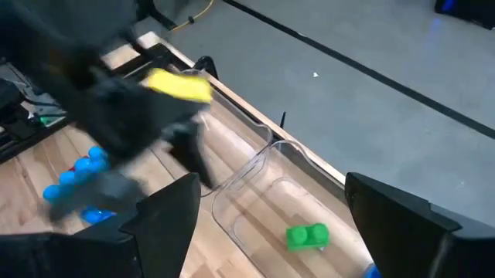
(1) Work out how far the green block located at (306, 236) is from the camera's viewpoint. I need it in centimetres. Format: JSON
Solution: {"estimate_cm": 38.1}
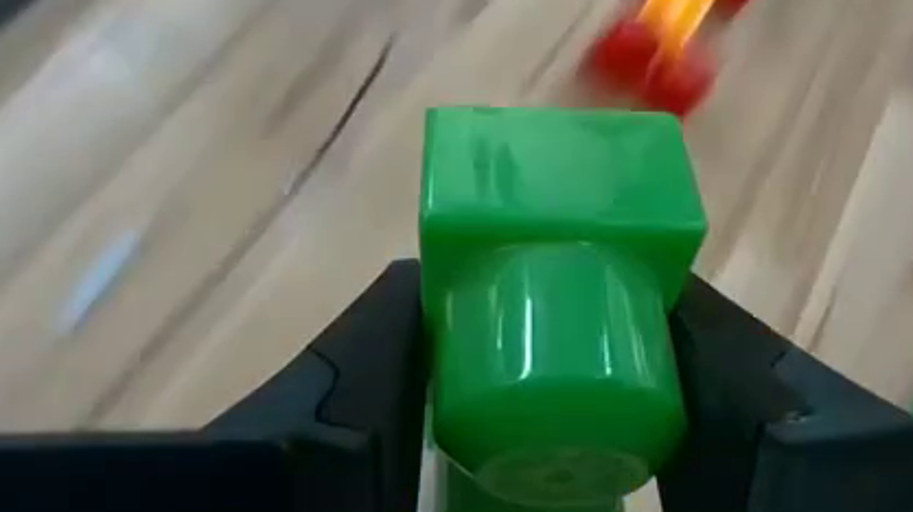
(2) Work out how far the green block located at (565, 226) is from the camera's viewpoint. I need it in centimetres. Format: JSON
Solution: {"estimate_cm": 8.1}
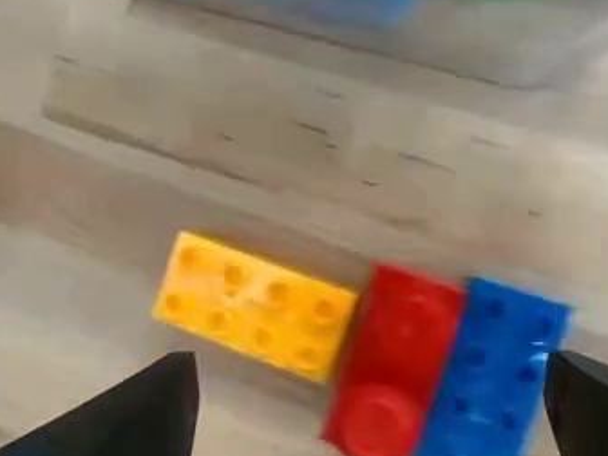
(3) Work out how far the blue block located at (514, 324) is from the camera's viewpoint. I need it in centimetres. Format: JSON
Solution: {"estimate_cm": 18.8}
